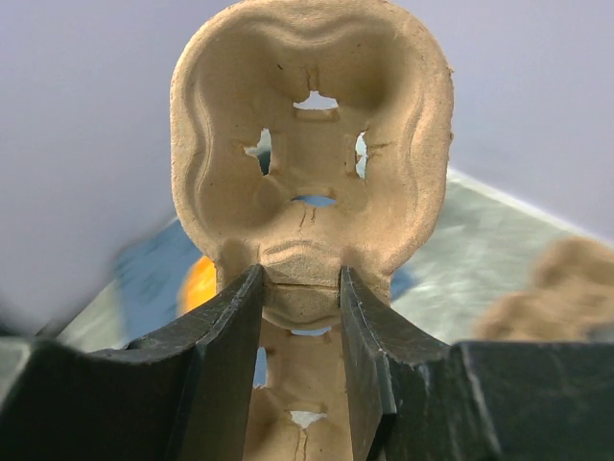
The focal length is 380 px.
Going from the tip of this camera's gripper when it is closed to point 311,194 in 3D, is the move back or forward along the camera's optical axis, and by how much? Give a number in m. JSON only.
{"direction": "forward", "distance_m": 0.030}

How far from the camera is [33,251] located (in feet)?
2.264

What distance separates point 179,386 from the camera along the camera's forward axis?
5.9 cm

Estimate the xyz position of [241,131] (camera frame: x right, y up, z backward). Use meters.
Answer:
(-0.032, 0.042, -0.163)

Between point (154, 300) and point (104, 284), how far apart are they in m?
0.166

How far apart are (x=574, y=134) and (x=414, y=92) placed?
0.430 meters

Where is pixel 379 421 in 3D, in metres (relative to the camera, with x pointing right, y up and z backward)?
(0.010, -0.030, -0.059)

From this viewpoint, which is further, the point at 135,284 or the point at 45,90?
the point at 135,284

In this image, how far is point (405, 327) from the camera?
85 mm

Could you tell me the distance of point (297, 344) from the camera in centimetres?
16.6

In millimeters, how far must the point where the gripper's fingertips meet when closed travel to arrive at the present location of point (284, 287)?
8

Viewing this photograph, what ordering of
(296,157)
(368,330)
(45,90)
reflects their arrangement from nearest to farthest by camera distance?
(368,330)
(296,157)
(45,90)

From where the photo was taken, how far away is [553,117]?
45.4 centimetres

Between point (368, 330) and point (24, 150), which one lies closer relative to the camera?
point (368, 330)

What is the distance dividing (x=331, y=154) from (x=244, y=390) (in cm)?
11.0

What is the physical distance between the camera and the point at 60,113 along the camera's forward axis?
624 mm

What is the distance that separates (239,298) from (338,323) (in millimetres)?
59

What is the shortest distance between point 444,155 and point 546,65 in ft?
1.253

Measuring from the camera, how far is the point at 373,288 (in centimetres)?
14.6

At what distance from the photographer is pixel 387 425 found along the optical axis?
6.1 centimetres

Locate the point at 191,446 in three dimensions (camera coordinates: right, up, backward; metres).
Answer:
(-0.023, -0.041, -0.070)

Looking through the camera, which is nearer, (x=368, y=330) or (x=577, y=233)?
(x=368, y=330)

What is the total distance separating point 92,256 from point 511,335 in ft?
2.566

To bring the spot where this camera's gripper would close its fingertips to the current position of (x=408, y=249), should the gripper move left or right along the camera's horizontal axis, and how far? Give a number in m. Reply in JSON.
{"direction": "right", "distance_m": 0.040}

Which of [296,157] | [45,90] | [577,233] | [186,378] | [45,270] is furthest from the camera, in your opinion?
[45,270]

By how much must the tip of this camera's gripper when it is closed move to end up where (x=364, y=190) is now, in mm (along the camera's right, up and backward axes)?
(28, 36, -24)

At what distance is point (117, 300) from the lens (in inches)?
29.79
